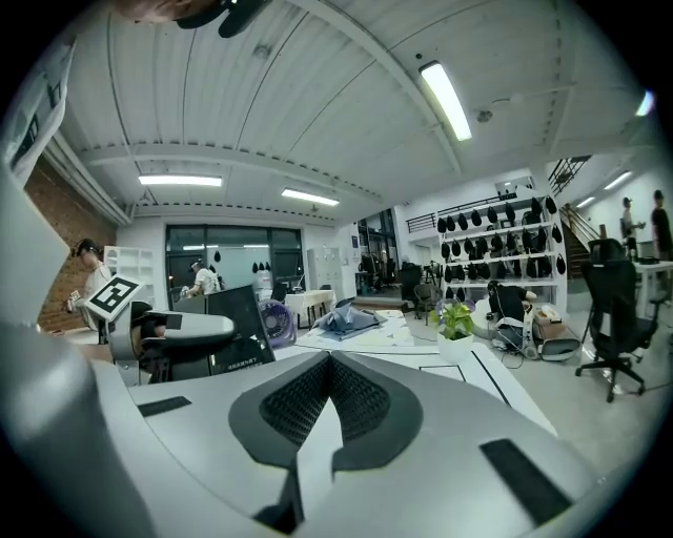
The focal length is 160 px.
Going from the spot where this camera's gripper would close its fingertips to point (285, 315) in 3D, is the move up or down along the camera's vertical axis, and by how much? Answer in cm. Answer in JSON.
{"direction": "down", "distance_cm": 9.7}

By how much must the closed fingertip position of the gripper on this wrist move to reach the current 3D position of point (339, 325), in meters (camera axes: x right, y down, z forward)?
(0.048, 0.276, 0.914)

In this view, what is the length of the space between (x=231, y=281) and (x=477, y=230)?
5.209 meters

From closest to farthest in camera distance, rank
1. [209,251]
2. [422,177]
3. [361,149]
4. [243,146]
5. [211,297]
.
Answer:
[211,297] → [243,146] → [361,149] → [422,177] → [209,251]

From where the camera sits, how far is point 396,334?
0.860 m

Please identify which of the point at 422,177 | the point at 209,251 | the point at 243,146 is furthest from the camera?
the point at 209,251

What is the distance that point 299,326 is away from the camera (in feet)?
10.315

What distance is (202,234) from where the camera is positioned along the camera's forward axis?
127.08 inches

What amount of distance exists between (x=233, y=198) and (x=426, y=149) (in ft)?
12.529

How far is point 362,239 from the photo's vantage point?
5463mm

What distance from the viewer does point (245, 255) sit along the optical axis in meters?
3.868

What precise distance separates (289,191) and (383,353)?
109.89 inches

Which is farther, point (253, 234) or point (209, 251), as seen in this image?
point (253, 234)

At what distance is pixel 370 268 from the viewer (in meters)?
5.305

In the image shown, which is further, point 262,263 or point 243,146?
point 262,263

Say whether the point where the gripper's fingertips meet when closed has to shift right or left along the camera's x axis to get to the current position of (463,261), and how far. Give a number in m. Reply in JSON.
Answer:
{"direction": "right", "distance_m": 2.167}

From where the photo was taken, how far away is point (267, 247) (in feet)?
13.927

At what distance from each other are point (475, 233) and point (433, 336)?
1.800 m

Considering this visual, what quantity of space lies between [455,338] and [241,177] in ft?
11.060

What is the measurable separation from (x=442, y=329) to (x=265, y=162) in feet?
9.110

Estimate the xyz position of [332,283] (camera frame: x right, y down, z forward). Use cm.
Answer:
(0.0, 23.1, 449.4)

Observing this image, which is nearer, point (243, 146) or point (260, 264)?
point (243, 146)

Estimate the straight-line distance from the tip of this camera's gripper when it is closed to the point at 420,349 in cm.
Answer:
44.0

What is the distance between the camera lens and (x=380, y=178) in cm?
290.5

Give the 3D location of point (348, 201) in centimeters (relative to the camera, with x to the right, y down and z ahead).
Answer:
(40.7, -191.1, 389.3)

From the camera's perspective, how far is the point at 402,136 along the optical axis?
1753mm

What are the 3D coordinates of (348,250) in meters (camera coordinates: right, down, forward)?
(0.512, -0.796, 5.131)
